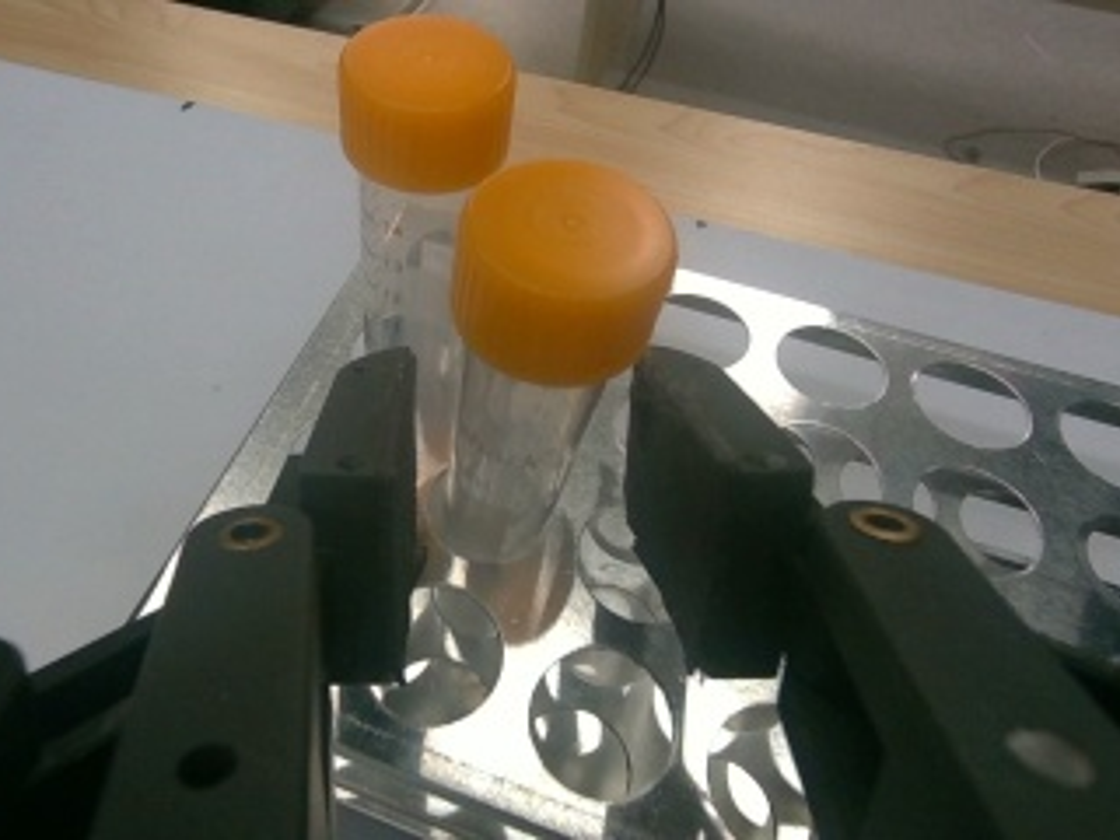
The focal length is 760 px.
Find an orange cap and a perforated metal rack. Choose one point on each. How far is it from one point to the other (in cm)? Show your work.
Orange cap: at (425, 64), depth ≈ 8.7 cm
Perforated metal rack: at (547, 733), depth ≈ 9.6 cm
Gap across the image ≈ 8.1 cm
Depth gap = 9.6 − 8.7 = 0.9 cm
Total distance = √(gap across the image² + depth gap²) = √(8.1² + 0.9²) = 8.1 cm
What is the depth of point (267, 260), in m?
0.25
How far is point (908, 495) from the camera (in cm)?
11.6
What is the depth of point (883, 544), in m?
0.07
